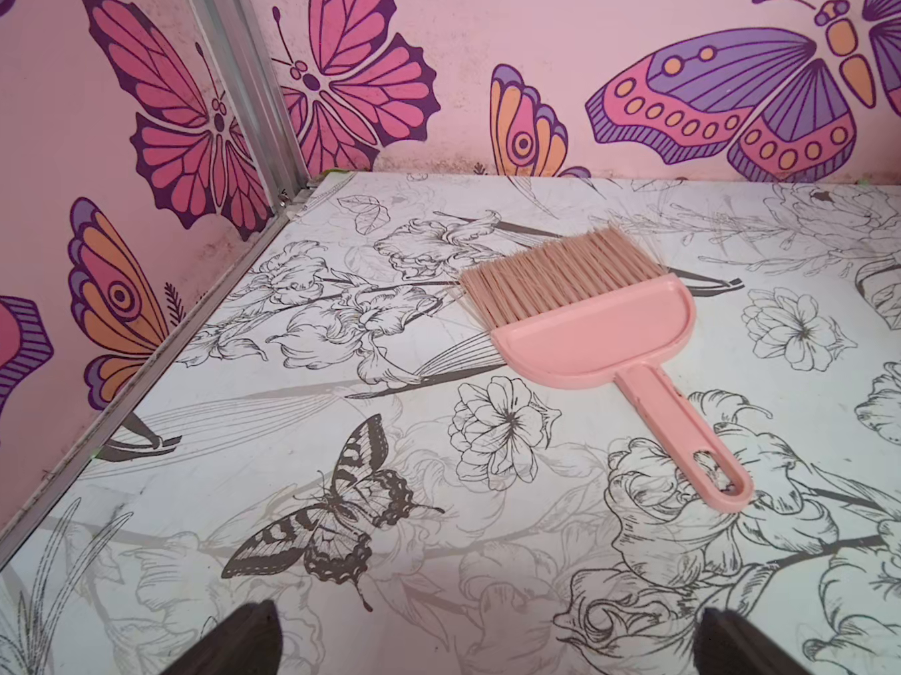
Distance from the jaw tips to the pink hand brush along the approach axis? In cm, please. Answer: Roughly 19.0cm ahead of the tips.
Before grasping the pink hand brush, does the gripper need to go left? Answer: no
